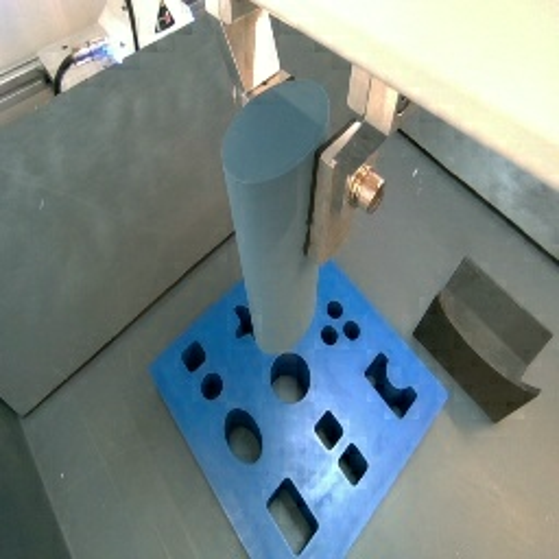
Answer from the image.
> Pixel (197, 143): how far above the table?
0.091 meters.
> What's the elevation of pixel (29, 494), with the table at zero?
0.021 meters.
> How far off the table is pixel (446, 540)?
0.000 meters.
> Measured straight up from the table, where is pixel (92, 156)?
0.128 meters.
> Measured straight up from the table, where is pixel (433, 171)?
0.000 meters.
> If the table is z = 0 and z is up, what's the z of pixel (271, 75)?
0.310 meters.
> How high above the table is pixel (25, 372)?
0.034 meters.
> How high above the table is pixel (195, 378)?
0.049 meters.
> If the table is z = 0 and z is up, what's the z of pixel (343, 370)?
0.049 meters.
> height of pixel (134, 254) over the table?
0.050 meters.
